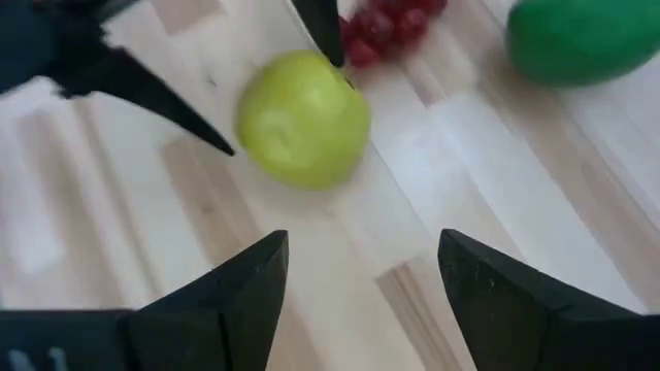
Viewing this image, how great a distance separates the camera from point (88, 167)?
0.803 feet

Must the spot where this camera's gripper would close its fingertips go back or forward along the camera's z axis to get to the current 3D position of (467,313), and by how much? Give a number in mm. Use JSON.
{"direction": "back", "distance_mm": 22}

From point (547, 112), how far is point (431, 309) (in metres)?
0.152

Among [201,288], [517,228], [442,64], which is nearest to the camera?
[201,288]

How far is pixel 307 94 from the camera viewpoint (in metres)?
0.167

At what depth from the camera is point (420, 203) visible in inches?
8.65

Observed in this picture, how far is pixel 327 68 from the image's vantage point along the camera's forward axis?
17.7 cm

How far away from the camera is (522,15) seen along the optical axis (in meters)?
0.186

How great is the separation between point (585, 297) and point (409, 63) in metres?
0.207

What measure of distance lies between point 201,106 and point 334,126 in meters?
0.127

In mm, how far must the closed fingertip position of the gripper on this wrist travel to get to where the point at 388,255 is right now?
111

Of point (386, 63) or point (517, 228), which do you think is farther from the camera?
point (386, 63)

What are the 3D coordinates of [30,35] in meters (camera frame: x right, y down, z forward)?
(-0.104, -0.052, 0.114)

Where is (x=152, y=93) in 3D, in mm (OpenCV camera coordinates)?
(-82, -43, 150)

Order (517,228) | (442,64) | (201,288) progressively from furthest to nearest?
(442,64)
(517,228)
(201,288)

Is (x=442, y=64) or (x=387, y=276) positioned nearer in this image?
(x=387, y=276)

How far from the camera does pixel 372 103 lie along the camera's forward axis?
236 millimetres

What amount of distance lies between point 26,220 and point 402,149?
0.274 meters

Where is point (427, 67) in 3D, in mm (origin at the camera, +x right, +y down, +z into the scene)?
(65, -86, 237)

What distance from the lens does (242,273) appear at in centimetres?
7.4

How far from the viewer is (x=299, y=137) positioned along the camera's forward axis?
16.8cm

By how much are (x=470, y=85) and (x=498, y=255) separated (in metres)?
0.179

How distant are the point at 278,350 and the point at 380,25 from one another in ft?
0.687

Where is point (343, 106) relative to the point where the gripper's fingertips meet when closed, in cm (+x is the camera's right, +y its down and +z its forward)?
(-0.6, -6.1, 6.3)

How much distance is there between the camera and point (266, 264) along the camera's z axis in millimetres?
81

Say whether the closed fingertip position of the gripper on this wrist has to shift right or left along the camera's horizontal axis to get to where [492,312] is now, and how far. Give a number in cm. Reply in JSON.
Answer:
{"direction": "right", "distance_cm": 2.5}

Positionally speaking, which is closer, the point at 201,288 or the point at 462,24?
the point at 201,288
